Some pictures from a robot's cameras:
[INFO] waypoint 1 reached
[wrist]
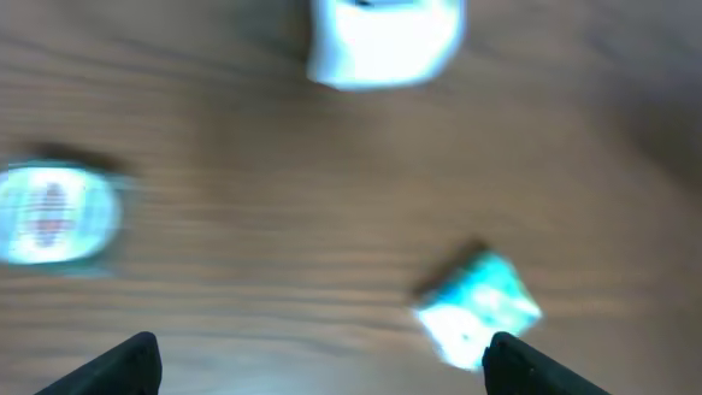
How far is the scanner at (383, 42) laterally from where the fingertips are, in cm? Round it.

The TCP must translate sideways to align with the scanner at (383, 42), by 4cm right.

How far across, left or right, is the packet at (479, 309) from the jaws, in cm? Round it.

To be in line with the packet at (479, 309), the fingertips should slide 12cm right.

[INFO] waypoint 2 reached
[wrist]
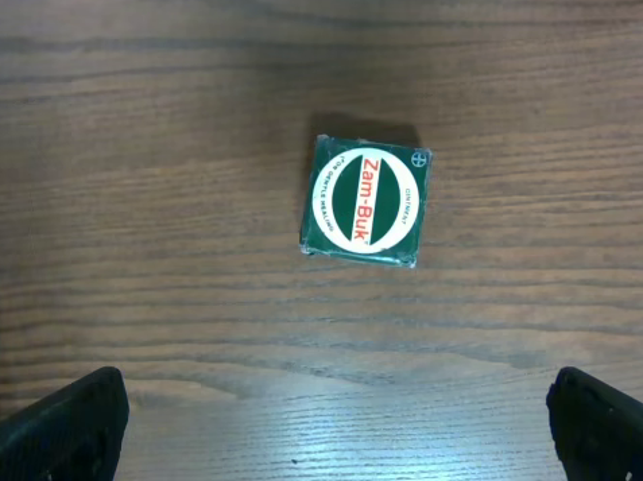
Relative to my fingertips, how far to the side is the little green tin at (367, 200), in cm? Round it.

In the left-right direction, the little green tin at (367, 200) is displaced from the claw by 2cm right.

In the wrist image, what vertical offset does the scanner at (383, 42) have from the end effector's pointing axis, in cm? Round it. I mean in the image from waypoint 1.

The vertical component of the scanner at (383, 42)'s offset from the gripper axis, in the wrist image, is 6cm up.

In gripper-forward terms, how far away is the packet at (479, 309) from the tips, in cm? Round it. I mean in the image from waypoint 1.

The remaining forward travel before the fingers are even with the packet at (479, 309) is 16cm.

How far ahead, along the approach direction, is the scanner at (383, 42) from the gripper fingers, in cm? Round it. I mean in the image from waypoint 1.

The gripper's remaining advance to be level with the scanner at (383, 42) is 20cm.

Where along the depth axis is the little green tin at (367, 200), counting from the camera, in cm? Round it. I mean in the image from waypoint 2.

The camera depth at the little green tin at (367, 200) is 23cm.

